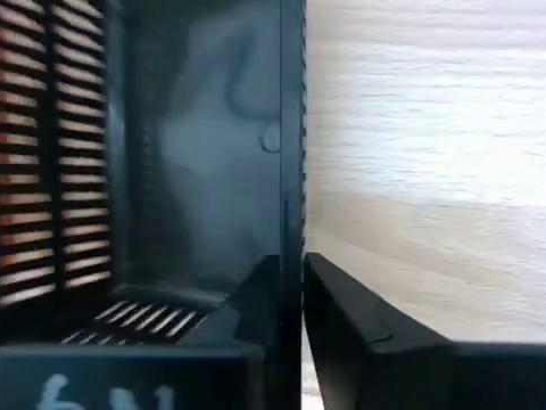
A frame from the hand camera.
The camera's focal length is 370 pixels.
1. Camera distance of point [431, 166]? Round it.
about 14 centimetres
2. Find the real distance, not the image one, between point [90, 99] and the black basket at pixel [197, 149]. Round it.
about 5 centimetres
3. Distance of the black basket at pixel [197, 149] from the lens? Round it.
about 16 centimetres
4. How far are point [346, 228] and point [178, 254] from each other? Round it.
about 7 centimetres
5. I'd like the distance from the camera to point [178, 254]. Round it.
about 16 centimetres
